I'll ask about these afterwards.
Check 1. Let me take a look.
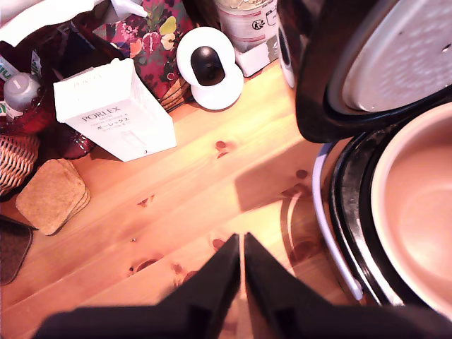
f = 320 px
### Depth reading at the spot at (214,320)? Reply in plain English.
The distance between the lens and the spot at (214,320) is 7.8 cm.

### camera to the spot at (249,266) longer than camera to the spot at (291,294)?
Yes

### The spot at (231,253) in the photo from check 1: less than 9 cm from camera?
No

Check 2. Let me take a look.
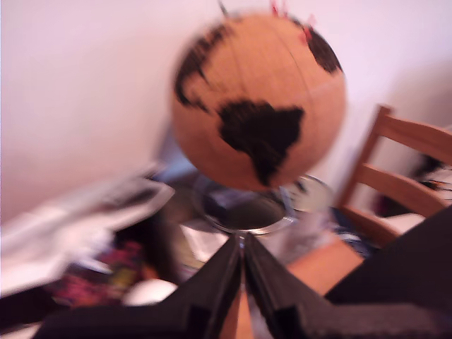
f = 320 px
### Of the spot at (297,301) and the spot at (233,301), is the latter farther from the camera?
Yes

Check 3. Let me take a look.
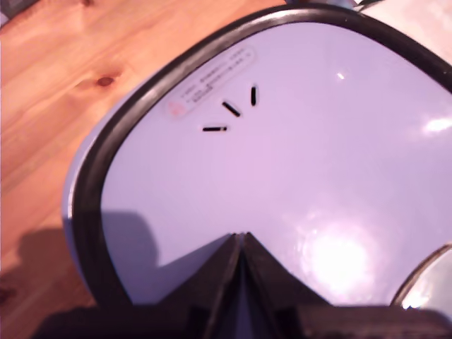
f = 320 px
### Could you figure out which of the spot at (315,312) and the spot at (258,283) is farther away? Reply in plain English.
Looking at the spot at (315,312) and the spot at (258,283), the one further back is the spot at (258,283).

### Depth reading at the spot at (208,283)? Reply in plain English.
In camera coordinates, the spot at (208,283) has a depth of 9.0 cm.

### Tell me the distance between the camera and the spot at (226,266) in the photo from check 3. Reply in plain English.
Measured from the camera, the spot at (226,266) in the photo from check 3 is 10.0 cm away.

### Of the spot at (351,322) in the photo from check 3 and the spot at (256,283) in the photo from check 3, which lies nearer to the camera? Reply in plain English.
Between the spot at (351,322) in the photo from check 3 and the spot at (256,283) in the photo from check 3, the one that comes first in depth is the spot at (351,322) in the photo from check 3.

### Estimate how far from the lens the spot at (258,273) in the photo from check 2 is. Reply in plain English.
The spot at (258,273) in the photo from check 2 is at a depth of 9.6 cm.

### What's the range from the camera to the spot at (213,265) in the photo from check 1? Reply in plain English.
The distance from the camera to the spot at (213,265) in the photo from check 1 is 10.1 cm.

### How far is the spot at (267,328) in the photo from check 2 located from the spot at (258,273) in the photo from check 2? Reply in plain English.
The segment joining the spot at (267,328) in the photo from check 2 and the spot at (258,273) in the photo from check 2 has a length of 1.7 cm.

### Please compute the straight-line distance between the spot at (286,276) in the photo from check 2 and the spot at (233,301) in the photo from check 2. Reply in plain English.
Taking depth into account, the spot at (286,276) in the photo from check 2 and the spot at (233,301) in the photo from check 2 are 2.3 cm apart.

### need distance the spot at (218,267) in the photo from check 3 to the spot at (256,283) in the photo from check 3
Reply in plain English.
The Euclidean distance from the spot at (218,267) in the photo from check 3 to the spot at (256,283) in the photo from check 3 measures 1.3 cm.

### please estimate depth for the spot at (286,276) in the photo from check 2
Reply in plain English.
The camera sees the spot at (286,276) in the photo from check 2 at a depth of 9.3 cm.

